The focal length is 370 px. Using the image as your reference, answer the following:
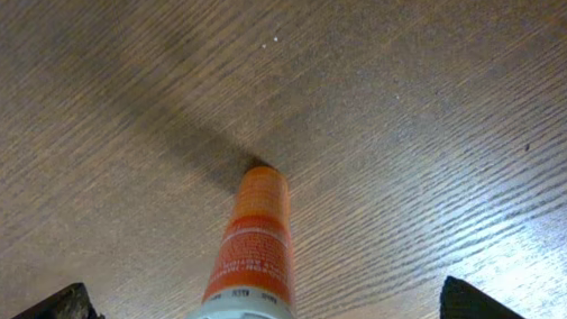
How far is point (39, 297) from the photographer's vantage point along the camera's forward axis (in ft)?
0.746

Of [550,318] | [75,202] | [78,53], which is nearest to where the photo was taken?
[78,53]

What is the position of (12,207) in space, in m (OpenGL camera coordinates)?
(-0.169, -0.030, -0.212)

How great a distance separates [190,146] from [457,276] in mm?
179

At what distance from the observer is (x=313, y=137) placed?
0.206 m

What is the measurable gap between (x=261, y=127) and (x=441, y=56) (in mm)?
101

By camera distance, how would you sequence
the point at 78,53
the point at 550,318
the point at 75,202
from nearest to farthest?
1. the point at 78,53
2. the point at 75,202
3. the point at 550,318

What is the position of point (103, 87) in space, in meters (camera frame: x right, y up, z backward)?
(-0.100, 0.041, -0.196)

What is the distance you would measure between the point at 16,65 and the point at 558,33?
0.943 feet

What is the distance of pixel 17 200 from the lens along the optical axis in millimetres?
211

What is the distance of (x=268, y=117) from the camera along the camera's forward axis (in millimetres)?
203

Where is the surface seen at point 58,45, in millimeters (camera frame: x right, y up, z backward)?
(-123, 63, -190)

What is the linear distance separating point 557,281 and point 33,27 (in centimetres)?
33.7

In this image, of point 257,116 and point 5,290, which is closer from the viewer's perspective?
point 257,116

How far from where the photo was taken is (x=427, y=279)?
9.00 inches

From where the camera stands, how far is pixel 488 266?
0.746 feet

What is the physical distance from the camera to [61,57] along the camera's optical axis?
0.629ft

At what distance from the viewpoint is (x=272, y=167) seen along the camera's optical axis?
8.24 inches

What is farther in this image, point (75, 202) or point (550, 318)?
point (550, 318)

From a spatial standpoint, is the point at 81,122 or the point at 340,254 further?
the point at 340,254

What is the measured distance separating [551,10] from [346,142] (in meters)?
0.118

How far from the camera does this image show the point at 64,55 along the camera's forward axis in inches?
7.55

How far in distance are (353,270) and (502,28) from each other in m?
0.153
